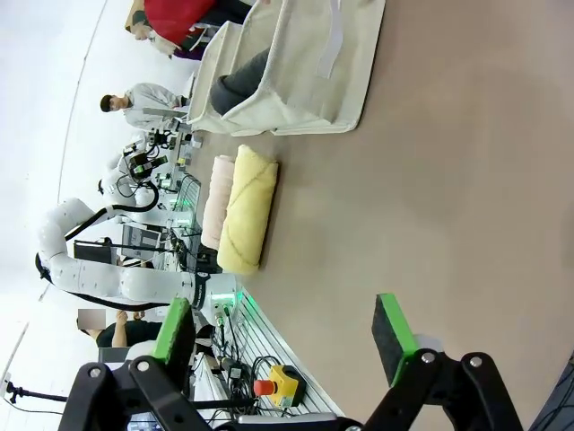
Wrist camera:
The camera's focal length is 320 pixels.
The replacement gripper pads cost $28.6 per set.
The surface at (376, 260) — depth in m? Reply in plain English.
The depth of the surface at (376, 260) is 0.34 meters.

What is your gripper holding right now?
Nothing, it's empty

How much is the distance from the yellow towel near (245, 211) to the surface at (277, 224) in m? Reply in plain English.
Measured in 3D, the distance from the yellow towel near (245, 211) to the surface at (277, 224) is 0.06 meters.

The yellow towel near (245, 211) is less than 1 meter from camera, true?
Yes

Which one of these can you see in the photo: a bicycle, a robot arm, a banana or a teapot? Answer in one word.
Robot

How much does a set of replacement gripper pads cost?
A set of replacement gripper pads costs $28.6.

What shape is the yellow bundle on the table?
A rolled-up cylinder

